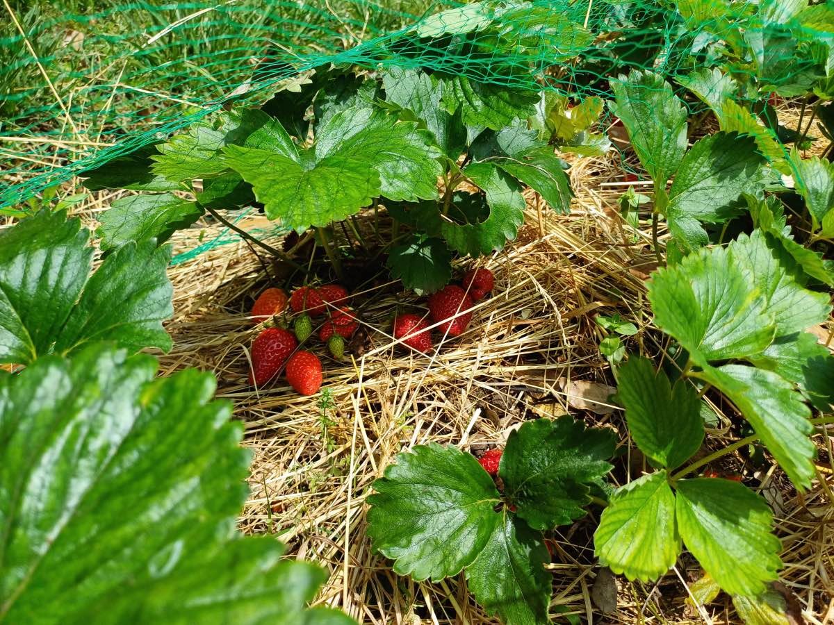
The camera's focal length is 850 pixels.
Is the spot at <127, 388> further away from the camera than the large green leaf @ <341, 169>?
No.
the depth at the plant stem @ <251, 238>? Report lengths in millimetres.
Close to 516 millimetres.
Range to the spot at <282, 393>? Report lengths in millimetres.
Approximately 521 millimetres.
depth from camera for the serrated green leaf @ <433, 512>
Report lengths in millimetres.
Maybe 416 millimetres.
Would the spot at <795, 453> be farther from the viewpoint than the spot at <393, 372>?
No.
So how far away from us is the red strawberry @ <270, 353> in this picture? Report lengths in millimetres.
The camera is 515 millimetres from the red strawberry @ <270, 353>.
